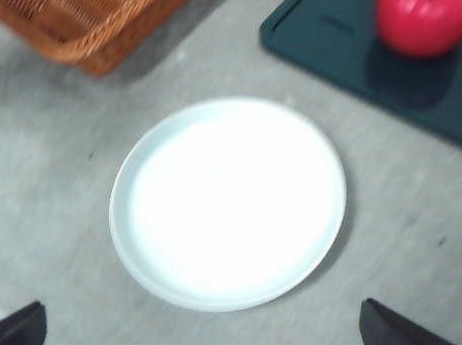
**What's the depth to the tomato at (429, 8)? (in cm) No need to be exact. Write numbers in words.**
Thirty-four centimetres

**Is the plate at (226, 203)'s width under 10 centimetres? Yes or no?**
No

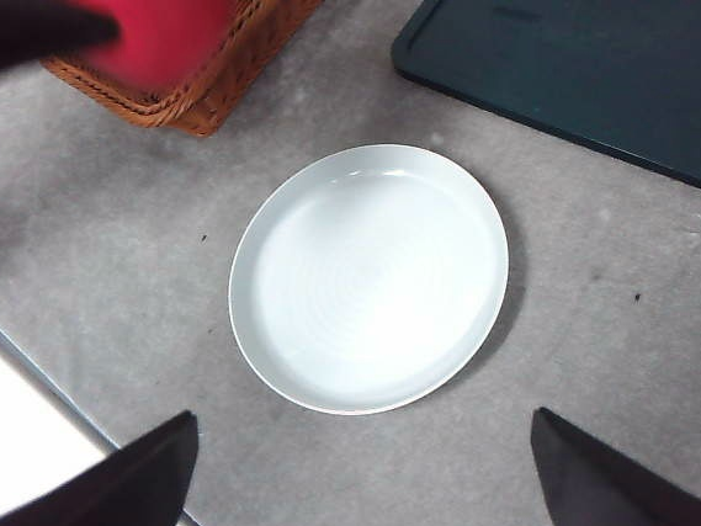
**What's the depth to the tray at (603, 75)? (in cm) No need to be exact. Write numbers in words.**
Thirty-seven centimetres

